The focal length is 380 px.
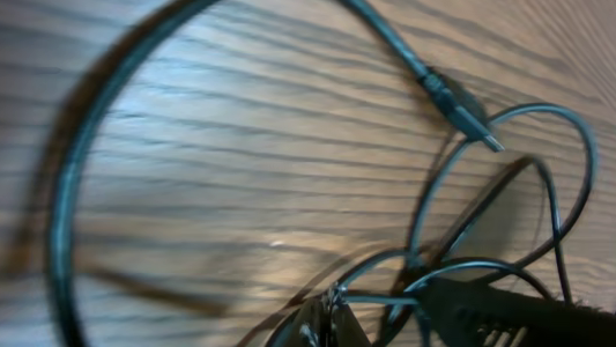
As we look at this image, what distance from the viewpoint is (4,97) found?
8.0 centimetres

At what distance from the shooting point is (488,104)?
18.0cm

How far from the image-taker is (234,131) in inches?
4.31

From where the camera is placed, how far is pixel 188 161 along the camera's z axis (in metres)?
0.104

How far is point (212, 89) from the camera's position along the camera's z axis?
10.3cm

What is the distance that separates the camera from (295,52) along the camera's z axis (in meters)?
0.115

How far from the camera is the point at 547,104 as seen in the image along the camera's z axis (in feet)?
0.706

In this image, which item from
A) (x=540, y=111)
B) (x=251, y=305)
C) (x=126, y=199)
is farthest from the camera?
(x=540, y=111)

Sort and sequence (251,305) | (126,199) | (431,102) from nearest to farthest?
(126,199)
(251,305)
(431,102)

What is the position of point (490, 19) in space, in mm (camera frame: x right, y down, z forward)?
(82, -69, 165)

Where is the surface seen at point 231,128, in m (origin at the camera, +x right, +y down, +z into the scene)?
(-0.022, -0.013, 0.109)

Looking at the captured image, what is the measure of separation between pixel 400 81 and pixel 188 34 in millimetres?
79

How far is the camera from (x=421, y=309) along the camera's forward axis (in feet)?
0.564

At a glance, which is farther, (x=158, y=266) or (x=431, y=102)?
(x=431, y=102)

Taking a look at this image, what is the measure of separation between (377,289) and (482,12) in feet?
0.427

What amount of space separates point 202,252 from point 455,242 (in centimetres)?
13.3

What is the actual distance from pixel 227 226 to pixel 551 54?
20.3 cm

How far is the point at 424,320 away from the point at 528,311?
0.057 metres

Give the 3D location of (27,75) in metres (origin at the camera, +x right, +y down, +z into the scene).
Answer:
(-0.058, -0.020, 0.081)

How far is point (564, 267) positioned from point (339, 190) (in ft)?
0.856

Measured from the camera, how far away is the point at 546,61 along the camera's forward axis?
0.203 m

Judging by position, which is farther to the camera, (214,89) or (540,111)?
(540,111)

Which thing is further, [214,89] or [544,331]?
[544,331]
